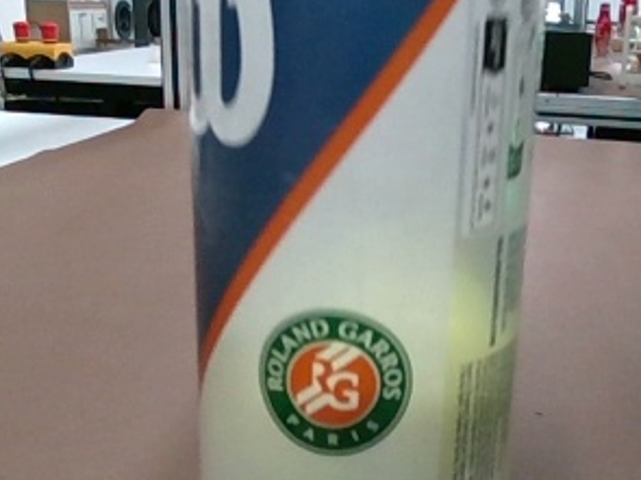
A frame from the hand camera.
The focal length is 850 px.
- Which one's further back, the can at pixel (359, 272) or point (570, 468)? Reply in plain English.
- Of the can at pixel (359, 272) and point (570, 468), the camera is farther from point (570, 468).
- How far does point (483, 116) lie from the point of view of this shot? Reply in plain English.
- From the lens, point (483, 116) is about 6.1 inches away.
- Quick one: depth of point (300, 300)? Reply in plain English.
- The distance from the camera to point (300, 300) is 6.4 inches.
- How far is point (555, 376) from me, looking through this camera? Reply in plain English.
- In camera coordinates, point (555, 376) has a depth of 17.0 inches.
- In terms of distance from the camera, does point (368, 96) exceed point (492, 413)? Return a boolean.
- False
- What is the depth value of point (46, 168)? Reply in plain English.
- Point (46, 168) has a depth from the camera of 36.5 inches.
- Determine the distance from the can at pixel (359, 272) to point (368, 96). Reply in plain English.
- The segment joining the can at pixel (359, 272) and point (368, 96) has a length of 1.3 inches.
